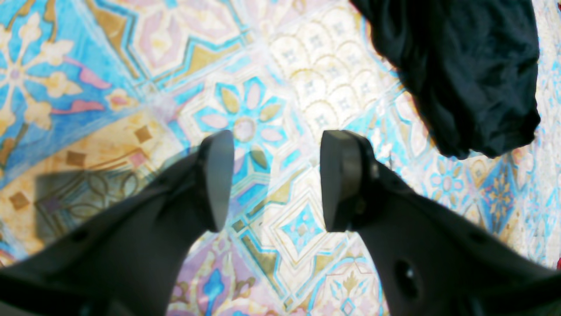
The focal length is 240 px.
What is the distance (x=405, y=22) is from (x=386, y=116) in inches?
3.36

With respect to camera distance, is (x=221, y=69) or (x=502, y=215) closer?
(x=221, y=69)

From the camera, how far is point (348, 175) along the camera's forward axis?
0.08 meters

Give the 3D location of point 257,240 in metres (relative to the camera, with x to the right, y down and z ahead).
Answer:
(-0.020, 0.058, 0.172)

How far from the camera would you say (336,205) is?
9.0cm

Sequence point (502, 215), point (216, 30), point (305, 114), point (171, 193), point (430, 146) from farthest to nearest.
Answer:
point (502, 215), point (430, 146), point (305, 114), point (216, 30), point (171, 193)

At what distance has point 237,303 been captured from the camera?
0.17 m

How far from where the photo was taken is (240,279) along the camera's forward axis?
16.6 centimetres

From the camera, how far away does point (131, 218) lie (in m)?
0.06

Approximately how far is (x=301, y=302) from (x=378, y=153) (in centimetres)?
14.4

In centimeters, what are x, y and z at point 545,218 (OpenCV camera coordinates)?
(43.0, 9.6, 38.4)

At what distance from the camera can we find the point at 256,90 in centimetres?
16.8

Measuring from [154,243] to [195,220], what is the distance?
21mm

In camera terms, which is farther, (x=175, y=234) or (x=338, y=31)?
(x=338, y=31)

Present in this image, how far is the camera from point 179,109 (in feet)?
0.48

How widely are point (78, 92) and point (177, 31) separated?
6.5 cm

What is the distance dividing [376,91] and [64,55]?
0.731 ft

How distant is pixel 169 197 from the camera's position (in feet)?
0.24

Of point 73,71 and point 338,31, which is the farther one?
point 338,31

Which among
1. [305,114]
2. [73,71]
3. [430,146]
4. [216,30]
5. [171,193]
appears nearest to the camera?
[171,193]

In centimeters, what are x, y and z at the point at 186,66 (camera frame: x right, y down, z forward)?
(-6.2, -5.9, 14.9)

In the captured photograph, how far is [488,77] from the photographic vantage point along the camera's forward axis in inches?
10.15

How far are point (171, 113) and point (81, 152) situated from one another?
1.98 inches
